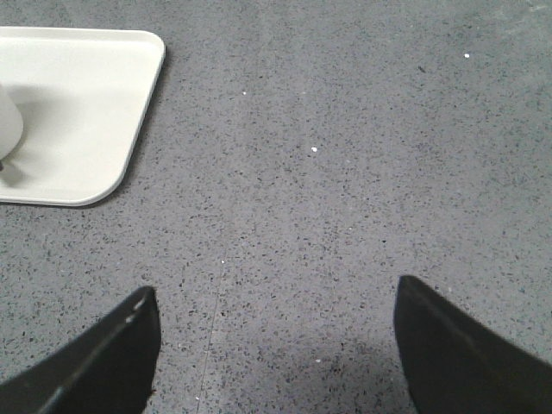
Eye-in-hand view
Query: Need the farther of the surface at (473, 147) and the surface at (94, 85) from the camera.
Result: surface at (94, 85)
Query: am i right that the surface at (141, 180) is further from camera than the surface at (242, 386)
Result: yep
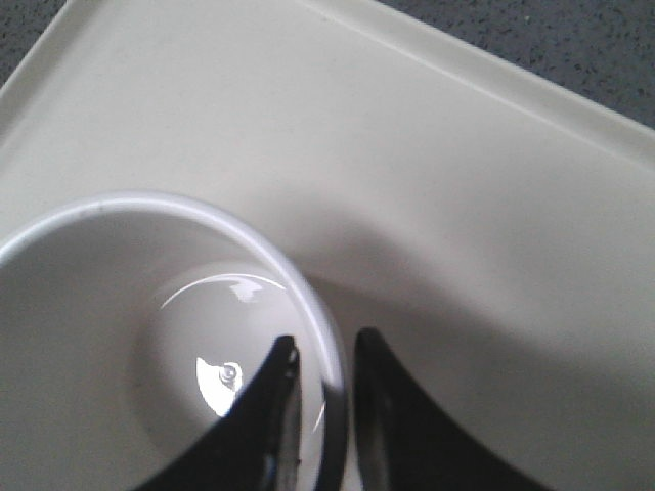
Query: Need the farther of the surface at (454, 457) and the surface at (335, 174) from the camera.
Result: surface at (335, 174)
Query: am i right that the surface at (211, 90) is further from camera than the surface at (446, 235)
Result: yep
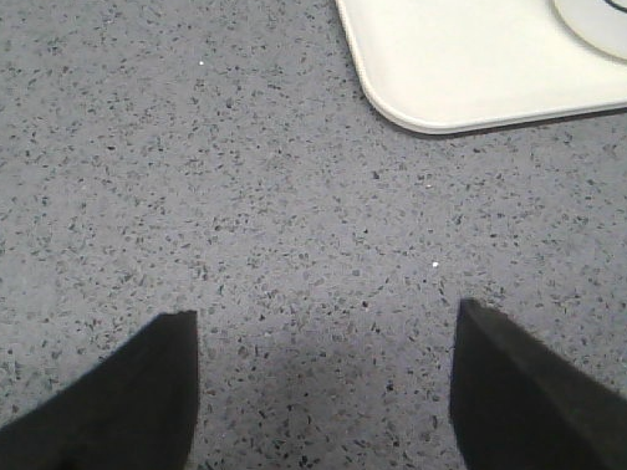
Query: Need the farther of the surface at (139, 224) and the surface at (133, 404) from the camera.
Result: surface at (139, 224)
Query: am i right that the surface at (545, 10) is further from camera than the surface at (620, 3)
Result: yep
